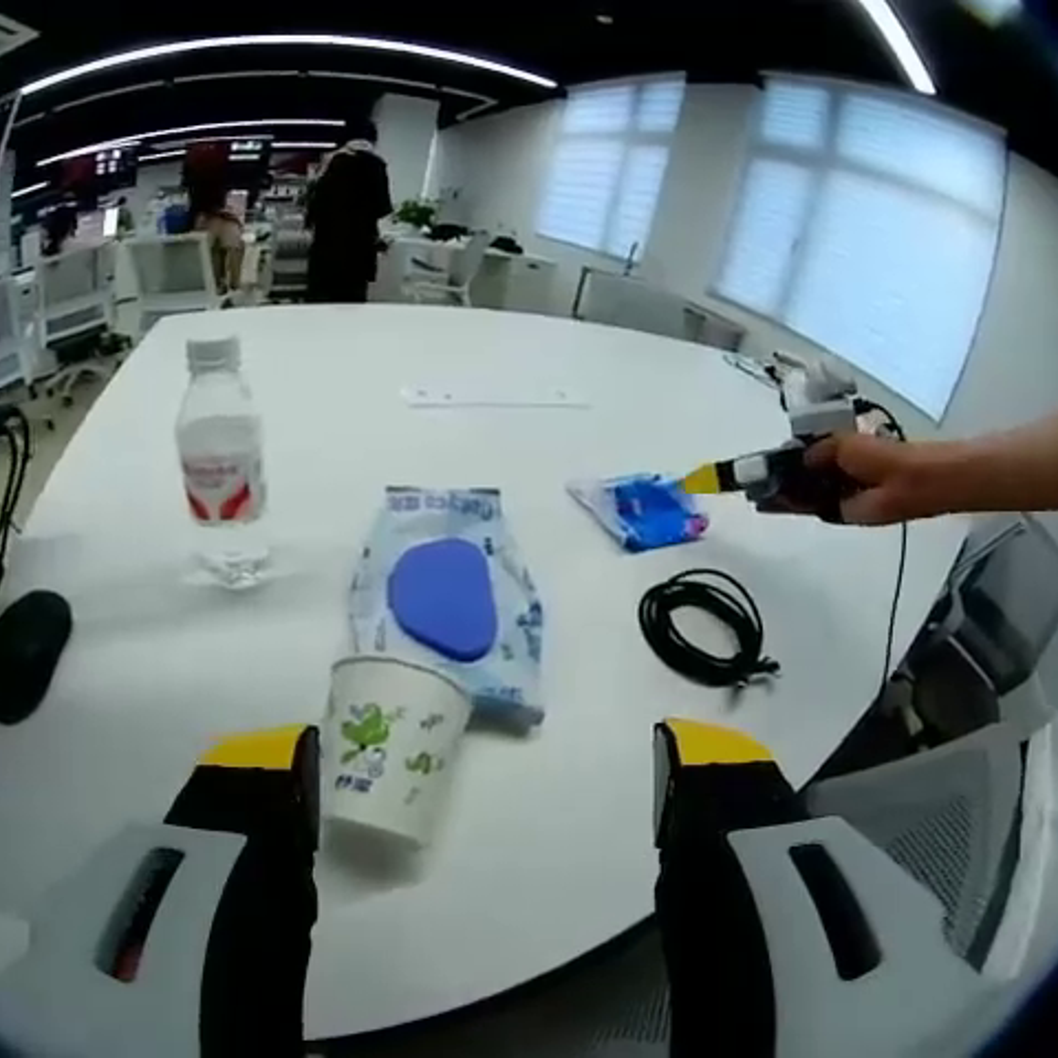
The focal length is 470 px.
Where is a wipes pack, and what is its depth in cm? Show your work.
Pixel: (441, 607)
Opposite edges: (349, 607), (541, 607)
Size in pixels = 541 - 349 = 192 px
True size ≈ 13.3 cm
Distance from the camera = focal length × true size / size in pixels = 470 × 13.3 / 192 = 32.6 cm
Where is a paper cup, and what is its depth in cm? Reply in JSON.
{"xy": [386, 750], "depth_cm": 17.6}
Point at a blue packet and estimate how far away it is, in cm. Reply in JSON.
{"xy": [642, 512], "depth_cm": 43.5}
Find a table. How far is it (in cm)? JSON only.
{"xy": [497, 364], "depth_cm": 76.3}
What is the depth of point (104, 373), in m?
2.026
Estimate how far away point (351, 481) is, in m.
0.417
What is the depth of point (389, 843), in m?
0.186
